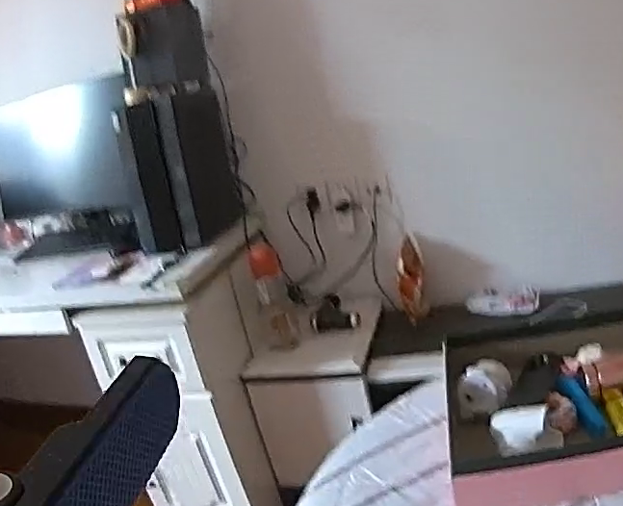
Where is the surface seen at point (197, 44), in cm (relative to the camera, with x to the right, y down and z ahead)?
(-30.3, -51.9, 143.4)

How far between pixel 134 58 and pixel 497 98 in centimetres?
91.1

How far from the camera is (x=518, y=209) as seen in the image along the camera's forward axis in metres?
1.49

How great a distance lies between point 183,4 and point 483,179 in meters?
0.89

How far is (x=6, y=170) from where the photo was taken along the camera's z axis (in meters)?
1.66

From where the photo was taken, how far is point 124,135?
1.32 m

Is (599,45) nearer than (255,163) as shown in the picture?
Yes

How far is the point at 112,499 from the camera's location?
92mm

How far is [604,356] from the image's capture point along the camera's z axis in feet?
1.75

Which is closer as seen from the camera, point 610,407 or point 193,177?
point 610,407

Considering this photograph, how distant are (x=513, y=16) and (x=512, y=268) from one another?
67.4 cm

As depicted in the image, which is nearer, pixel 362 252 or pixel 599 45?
pixel 599 45

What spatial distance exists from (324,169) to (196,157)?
0.37 m

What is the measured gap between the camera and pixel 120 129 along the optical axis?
132.2cm

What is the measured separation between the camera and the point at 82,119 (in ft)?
5.07

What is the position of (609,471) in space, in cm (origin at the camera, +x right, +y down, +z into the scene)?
(22.5, 18.0, 40.4)

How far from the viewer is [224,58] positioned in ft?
5.13

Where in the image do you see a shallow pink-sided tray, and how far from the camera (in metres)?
(564, 483), 0.414 metres
